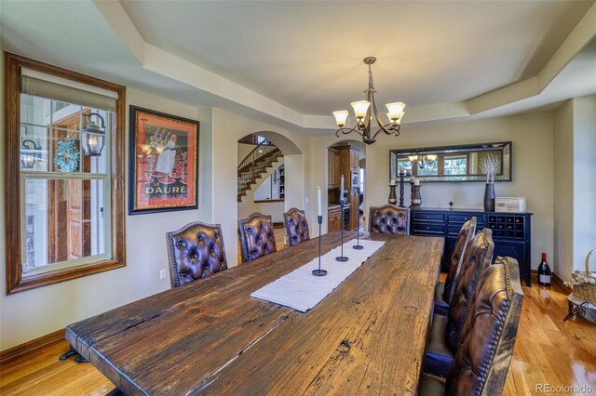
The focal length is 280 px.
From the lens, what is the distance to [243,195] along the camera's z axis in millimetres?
8617

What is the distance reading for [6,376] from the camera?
2.01 m

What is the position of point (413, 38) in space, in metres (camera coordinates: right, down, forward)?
(0.95, -1.32, 2.34)

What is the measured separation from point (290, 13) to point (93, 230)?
8.91 ft

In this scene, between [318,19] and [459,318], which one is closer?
[459,318]

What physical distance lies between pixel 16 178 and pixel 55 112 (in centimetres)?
67

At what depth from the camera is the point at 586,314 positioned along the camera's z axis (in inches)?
111

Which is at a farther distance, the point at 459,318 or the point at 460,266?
the point at 460,266

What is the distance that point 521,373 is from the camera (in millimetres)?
1995

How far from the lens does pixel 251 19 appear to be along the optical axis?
209 centimetres

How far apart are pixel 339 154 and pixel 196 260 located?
527cm

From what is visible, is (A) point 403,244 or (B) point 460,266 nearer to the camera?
(B) point 460,266

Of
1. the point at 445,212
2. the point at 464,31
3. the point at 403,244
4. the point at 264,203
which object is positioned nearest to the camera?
the point at 464,31

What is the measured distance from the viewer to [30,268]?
2.37 meters

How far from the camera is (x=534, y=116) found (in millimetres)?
4027

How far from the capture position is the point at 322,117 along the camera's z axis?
16.3 feet

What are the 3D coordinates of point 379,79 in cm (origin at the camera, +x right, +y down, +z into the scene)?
(92, -135, 321)

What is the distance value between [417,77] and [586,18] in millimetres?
1370

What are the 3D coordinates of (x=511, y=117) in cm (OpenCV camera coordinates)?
(313, -118, 416)

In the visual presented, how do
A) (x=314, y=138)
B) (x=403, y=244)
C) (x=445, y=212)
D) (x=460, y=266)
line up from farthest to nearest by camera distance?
(x=314, y=138)
(x=445, y=212)
(x=403, y=244)
(x=460, y=266)

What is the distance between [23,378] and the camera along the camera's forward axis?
78.3 inches

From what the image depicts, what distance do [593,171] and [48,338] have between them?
18.6 ft

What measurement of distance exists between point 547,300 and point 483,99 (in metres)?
2.57
